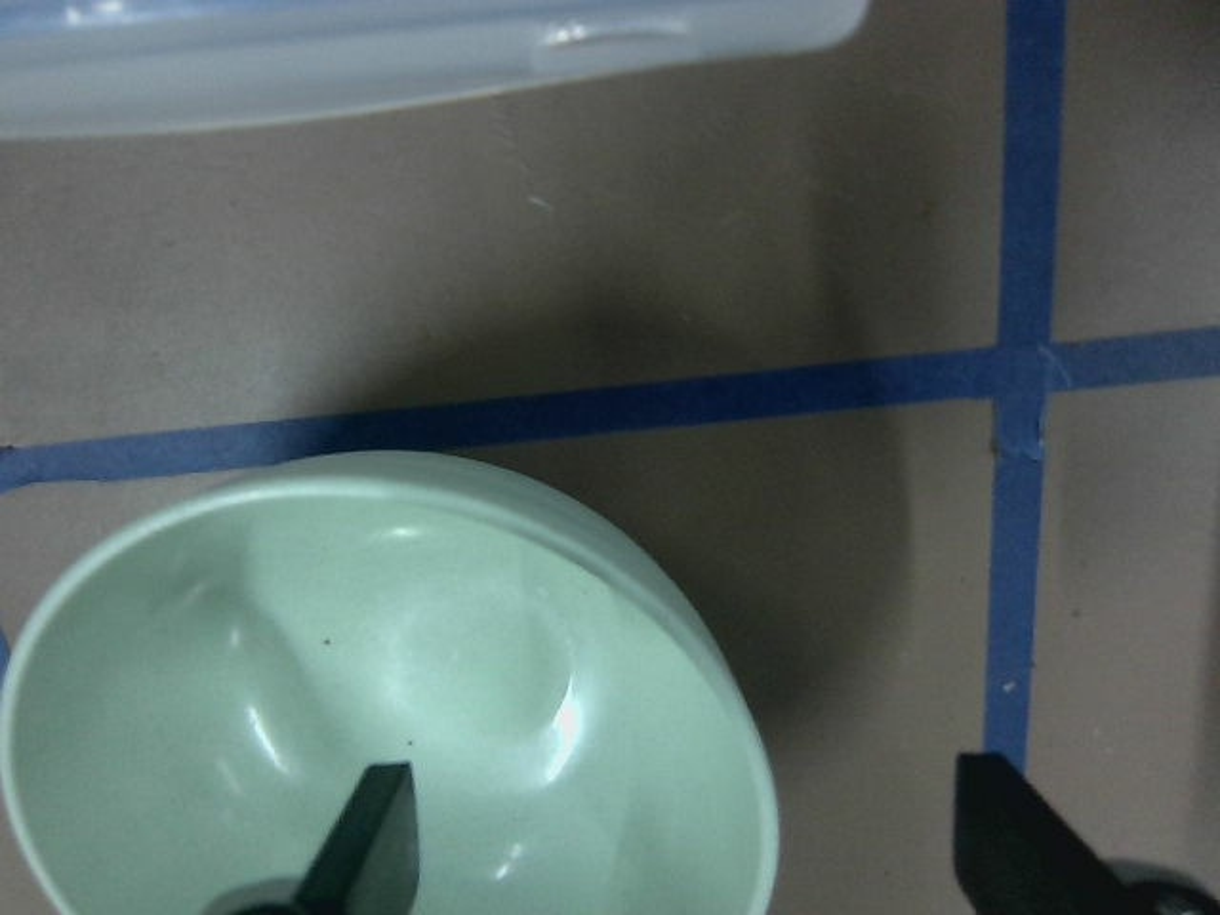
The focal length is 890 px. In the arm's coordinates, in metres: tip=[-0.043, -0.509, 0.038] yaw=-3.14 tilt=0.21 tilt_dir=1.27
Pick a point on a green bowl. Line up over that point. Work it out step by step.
Green bowl: at (325, 618)
Spot straight below the gripper: (678, 747)
Error right in the image ≈ -0.078 m
Error up in the image ≈ 0.012 m
Image right, in the arm's axes = (cos(yaw), sin(yaw)) = (cos(-3.14), sin(-3.14)) = (-1.000, -0.002)
Image up, in the arm's axes = (-sin(yaw), cos(yaw)) = (0.002, -1.000)
Move = error right × image right + error up × image up = -0.078 × (-1.000, -0.002) + 0.012 × (0.002, -1.000) = (0.078, -0.012) m
Target = tip + move = (-0.043, -0.509) + (0.078, -0.012) = (0.035, -0.521) m
Distance to move = √(0.078² + (-0.012)²) = 0.079 m
Lined up before moving (within 0.02 m)? 0.079 ≥ 0.02, so no
